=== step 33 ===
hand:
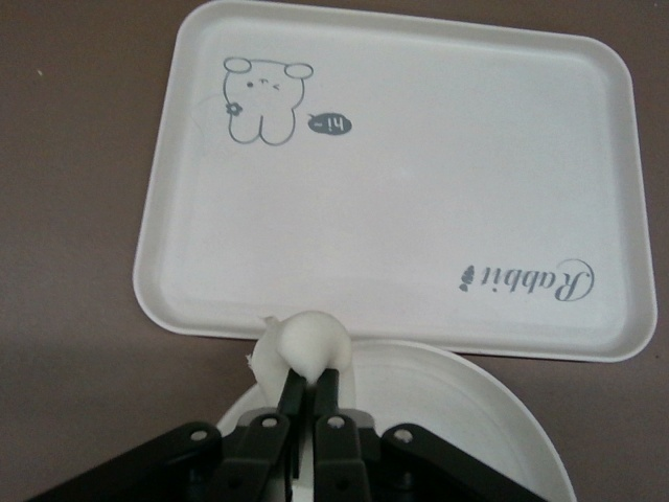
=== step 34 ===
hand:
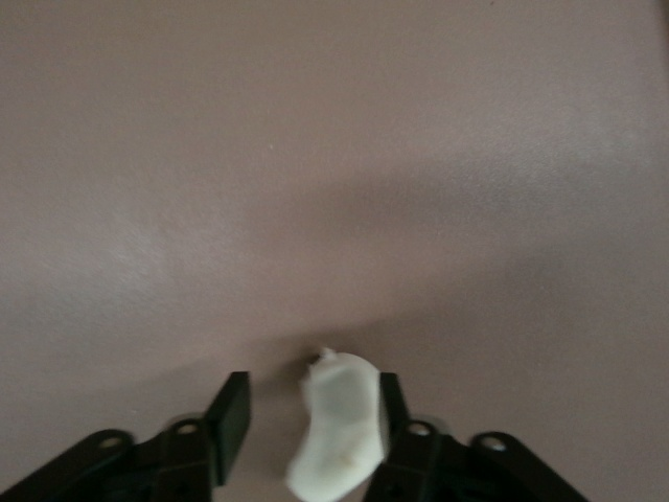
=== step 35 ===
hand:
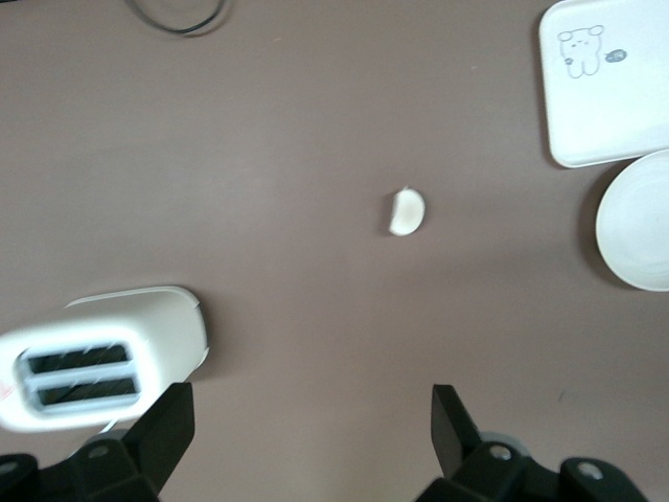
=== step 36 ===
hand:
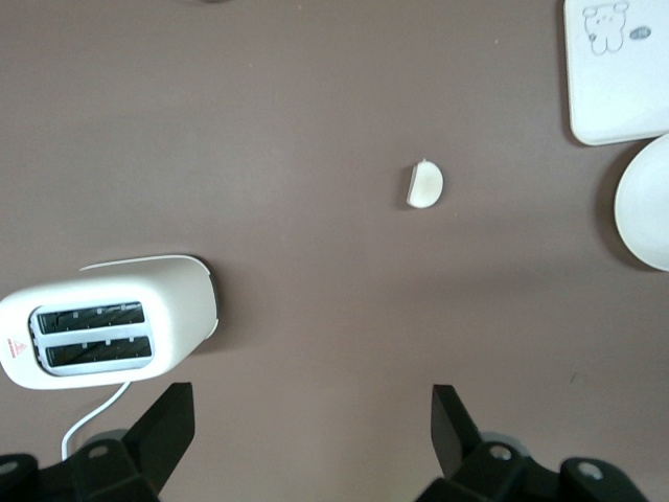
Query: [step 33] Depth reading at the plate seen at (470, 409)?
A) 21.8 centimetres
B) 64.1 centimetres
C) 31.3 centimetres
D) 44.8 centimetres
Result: A) 21.8 centimetres
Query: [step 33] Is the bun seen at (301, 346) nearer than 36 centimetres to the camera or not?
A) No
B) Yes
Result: B) Yes
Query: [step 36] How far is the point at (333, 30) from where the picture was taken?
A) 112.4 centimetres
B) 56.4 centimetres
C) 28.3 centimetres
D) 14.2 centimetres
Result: B) 56.4 centimetres
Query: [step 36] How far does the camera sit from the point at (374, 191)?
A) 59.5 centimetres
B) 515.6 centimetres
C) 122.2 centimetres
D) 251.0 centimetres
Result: A) 59.5 centimetres
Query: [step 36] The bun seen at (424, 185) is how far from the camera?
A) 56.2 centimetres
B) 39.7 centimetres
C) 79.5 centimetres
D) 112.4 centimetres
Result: A) 56.2 centimetres
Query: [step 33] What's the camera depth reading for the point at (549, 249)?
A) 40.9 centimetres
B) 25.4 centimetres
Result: B) 25.4 centimetres
